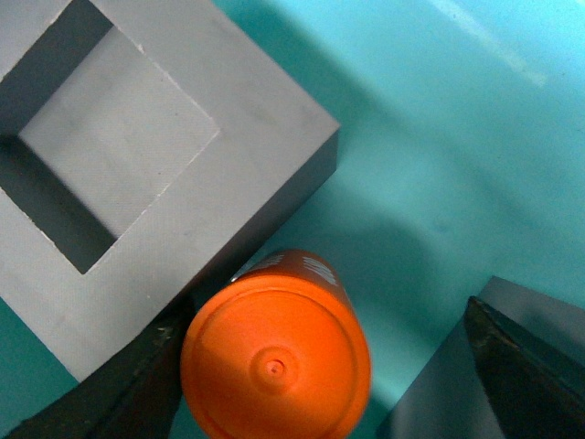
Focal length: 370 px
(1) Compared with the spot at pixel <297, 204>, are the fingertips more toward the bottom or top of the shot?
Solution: Bottom
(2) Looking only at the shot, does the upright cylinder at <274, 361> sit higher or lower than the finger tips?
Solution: Lower
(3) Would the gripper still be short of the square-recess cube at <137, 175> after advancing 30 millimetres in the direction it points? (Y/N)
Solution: N
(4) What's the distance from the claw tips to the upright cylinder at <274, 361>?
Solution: 22 millimetres
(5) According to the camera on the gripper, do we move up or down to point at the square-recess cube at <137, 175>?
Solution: Up
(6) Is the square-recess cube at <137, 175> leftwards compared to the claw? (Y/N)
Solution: Y
